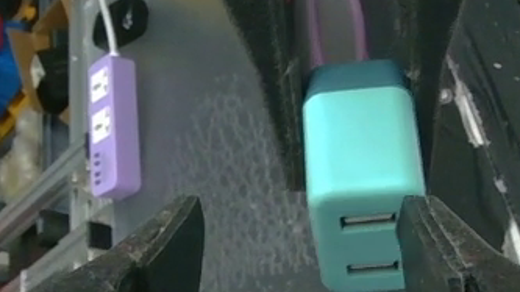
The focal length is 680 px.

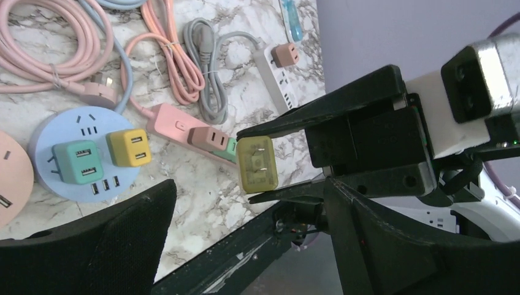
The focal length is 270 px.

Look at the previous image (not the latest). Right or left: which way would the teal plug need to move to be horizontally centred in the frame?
left
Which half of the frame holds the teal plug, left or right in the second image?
left
